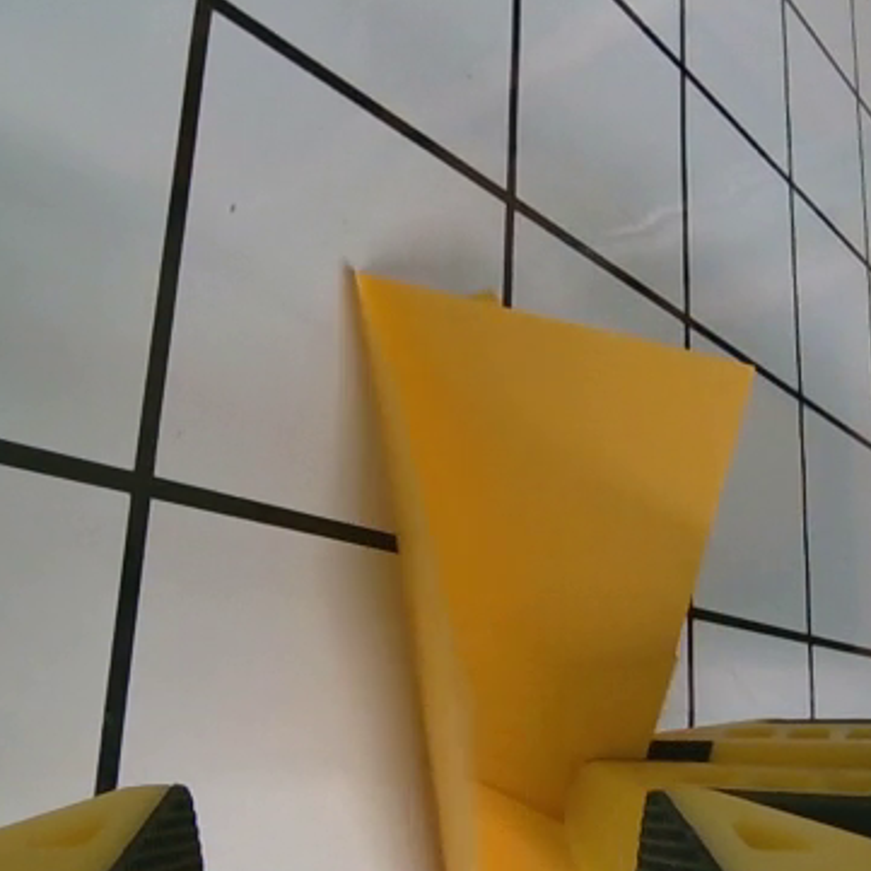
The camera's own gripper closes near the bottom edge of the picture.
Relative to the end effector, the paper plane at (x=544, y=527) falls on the right.
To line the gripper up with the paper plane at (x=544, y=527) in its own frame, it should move 0.03 meters to the right and 0.02 meters down.
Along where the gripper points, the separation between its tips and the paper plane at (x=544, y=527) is 0.10 meters.
